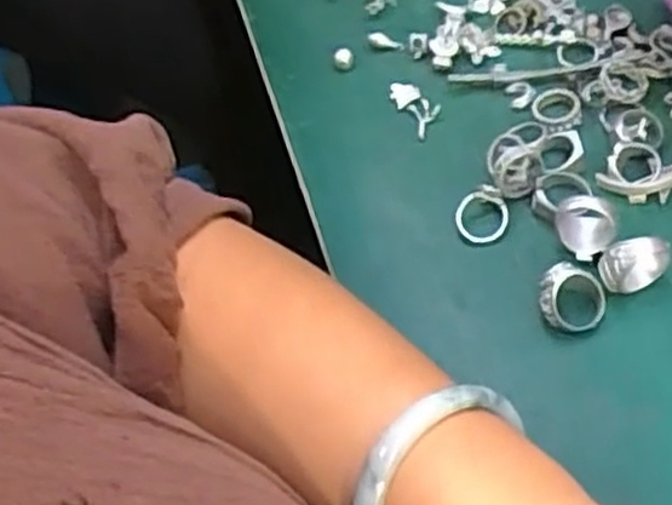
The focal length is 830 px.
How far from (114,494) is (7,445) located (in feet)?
0.074

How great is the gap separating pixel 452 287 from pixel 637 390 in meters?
0.090

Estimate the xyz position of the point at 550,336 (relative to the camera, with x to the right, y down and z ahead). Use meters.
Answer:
(0.087, 0.034, 0.324)

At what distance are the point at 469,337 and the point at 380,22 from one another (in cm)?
19.0

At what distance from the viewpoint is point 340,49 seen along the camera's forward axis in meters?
0.433

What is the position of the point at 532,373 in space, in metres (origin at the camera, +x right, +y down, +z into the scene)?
(0.079, 0.048, 0.319)

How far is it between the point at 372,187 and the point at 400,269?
0.047 meters

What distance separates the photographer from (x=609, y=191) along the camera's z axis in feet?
1.166

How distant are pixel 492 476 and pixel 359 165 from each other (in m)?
0.201

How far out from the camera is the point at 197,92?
2.942 feet

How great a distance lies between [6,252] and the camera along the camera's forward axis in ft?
0.765

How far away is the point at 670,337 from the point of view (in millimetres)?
312

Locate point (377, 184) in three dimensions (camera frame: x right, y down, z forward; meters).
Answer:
(0.021, -0.031, 0.388)

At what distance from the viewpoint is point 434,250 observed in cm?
36.0

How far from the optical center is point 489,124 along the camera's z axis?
15.40 inches

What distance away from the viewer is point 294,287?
0.294 m

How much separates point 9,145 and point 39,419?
11.5cm

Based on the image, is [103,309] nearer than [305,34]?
Yes

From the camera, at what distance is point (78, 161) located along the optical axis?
0.290m
